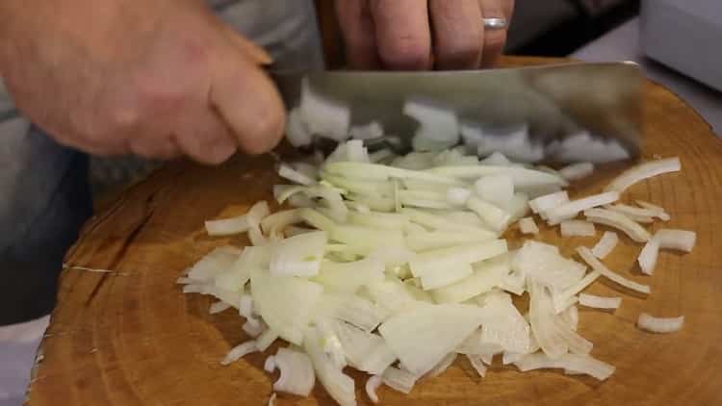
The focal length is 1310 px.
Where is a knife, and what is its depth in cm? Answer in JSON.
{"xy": [497, 102], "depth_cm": 67.6}
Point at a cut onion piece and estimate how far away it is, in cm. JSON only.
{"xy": [428, 333], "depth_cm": 60.3}
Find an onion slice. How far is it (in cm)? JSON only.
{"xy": [643, 173], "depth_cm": 68.6}
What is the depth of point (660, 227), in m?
0.657
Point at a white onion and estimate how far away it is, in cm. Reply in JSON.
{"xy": [580, 207], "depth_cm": 66.9}
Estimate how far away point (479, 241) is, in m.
0.648
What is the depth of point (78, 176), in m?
0.775
